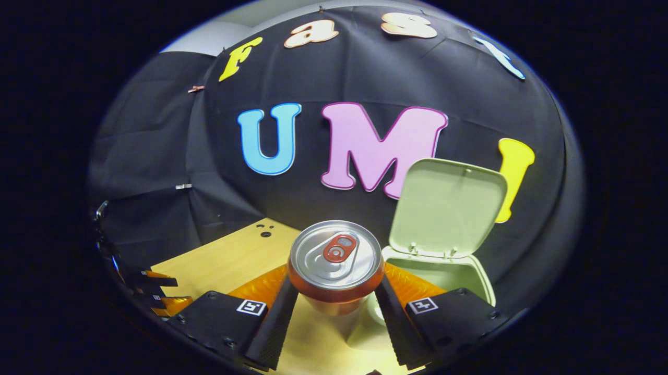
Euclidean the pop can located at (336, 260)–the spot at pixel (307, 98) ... 547 millimetres.
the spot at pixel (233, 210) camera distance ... 883 millimetres.
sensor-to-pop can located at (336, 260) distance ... 80 millimetres.
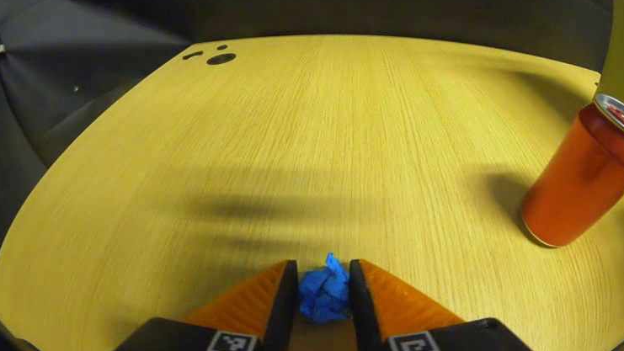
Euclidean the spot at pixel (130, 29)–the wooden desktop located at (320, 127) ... 498 millimetres.
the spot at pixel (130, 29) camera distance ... 382 millimetres.
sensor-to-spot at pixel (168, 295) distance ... 134 millimetres.
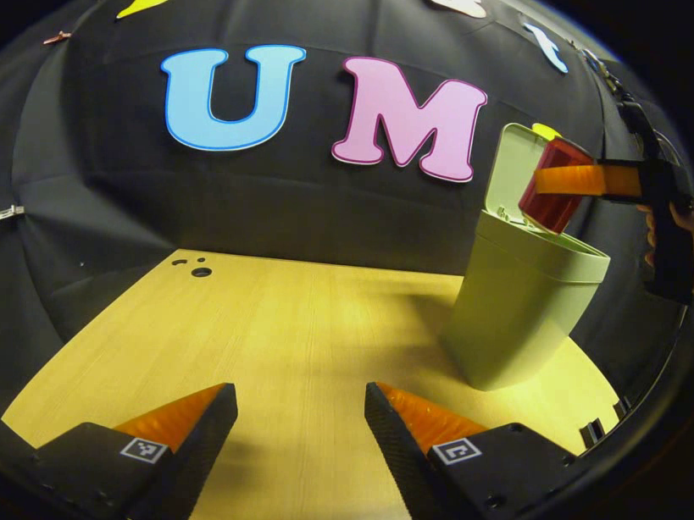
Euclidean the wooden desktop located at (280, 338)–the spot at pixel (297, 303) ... 123 millimetres.
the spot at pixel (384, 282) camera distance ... 711 millimetres.
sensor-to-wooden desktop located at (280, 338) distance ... 441 millimetres.
